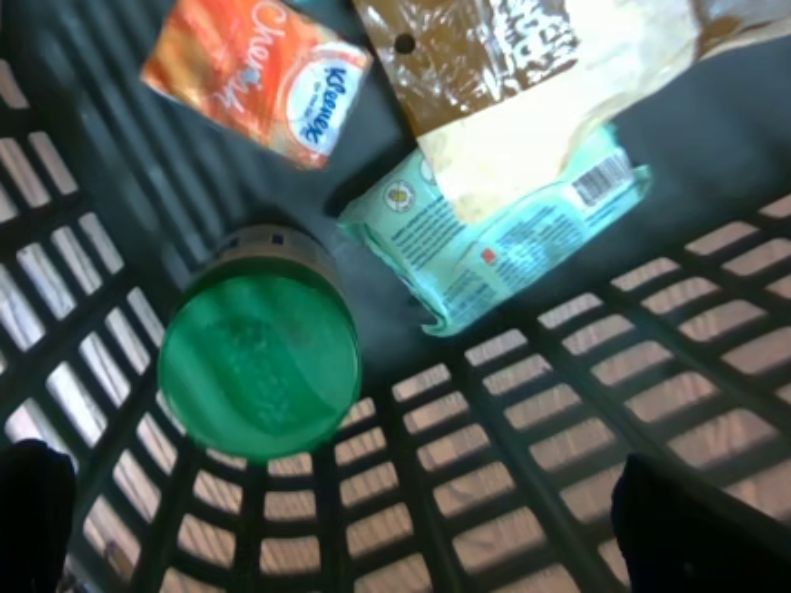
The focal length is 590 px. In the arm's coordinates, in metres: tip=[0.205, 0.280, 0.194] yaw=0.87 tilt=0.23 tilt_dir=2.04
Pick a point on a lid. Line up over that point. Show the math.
Lid: at (260, 349)
Spot straight below the gripper: (310, 320)
Gap right in the image ~ -0.015 m
Gap up in the image ~ -0.009 m
Image right, in the arm's axes = (cos(yaw), sin(yaw)) = (cos(0.87), sin(0.87)) = (0.645, 0.764)
Image up, in the arm's axes = (-sin(yaw), cos(yaw)) = (-0.764, 0.645)
Move = gap right * image right + gap up * image up = -0.015 * (0.645, 0.764) + (-0.009) * (-0.764, 0.645) = (-0.003, -0.017) m
Target = tip + move = (0.205, 0.280) + (-0.003, -0.017) = (0.202, 0.263) m
Distance to move = sqrt((-0.003)**2 + (-0.017)**2) = 0.017 m
Lined up before the move (within 0.02 m)? 0.017 < 0.02, so yes
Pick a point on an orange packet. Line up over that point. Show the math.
Orange packet: at (249, 64)
Spot straight below the gripper: (310, 320)
Gap right in the image ~ -0.019 m
Gap up in the image ~ 0.075 m
Image right, in the arm's axes = (cos(yaw), sin(yaw)) = (cos(0.87), sin(0.87)) = (0.645, 0.764)
Image up, in the arm's axes = (-sin(yaw), cos(yaw)) = (-0.764, 0.645)
Move = gap right * image right + gap up * image up = -0.019 * (0.645, 0.764) + 0.075 * (-0.764, 0.645) = (-0.070, 0.034) m
Target = tip + move = (0.205, 0.280) + (-0.070, 0.034) = (0.135, 0.314) m
Distance to move = sqrt((-0.070)**2 + 0.034**2) = 0.078 m
Lined up before the move (within 0.02 m)? 0.078 >= 0.02, so no
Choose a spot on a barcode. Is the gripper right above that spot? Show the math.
Barcode: at (599, 184)
Spot straight below the gripper: (310, 320)
Gap right in the image ~ 0.118 m
Gap up in the image ~ 0.033 m
Image right, in the arm's axes = (cos(yaw), sin(yaw)) = (cos(0.87), sin(0.87)) = (0.645, 0.764)
Image up, in the arm's axes = (-sin(yaw), cos(yaw)) = (-0.764, 0.645)
Move = gap right * image right + gap up * image up = 0.118 * (0.645, 0.764) + 0.033 * (-0.764, 0.645) = (0.051, 0.111) m
Target = tip + move = (0.205, 0.280) + (0.051, 0.111) = (0.256, 0.391) m
Distance to move = sqrt(0.051**2 + 0.111**2) = 0.122 m
Lined up (within 0.02 m)? 0.122 >= 0.02, so no
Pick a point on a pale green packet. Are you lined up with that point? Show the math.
Pale green packet: at (467, 265)
Spot straight below the gripper: (310, 320)
Gap right in the image ~ 0.065 m
Gap up in the image ~ 0.001 m
Image right, in the arm's axes = (cos(yaw), sin(yaw)) = (cos(0.87), sin(0.87)) = (0.645, 0.764)
Image up, in the arm's axes = (-sin(yaw), cos(yaw)) = (-0.764, 0.645)
Move = gap right * image right + gap up * image up = 0.065 * (0.645, 0.764) + 0.001 * (-0.764, 0.645) = (0.041, 0.050) m
Target = tip + move = (0.205, 0.280) + (0.041, 0.050) = (0.246, 0.330) m
Distance to move = sqrt(0.041**2 + 0.050**2) = 0.065 m
Lined up (within 0.02 m)? 0.065 >= 0.02, so no
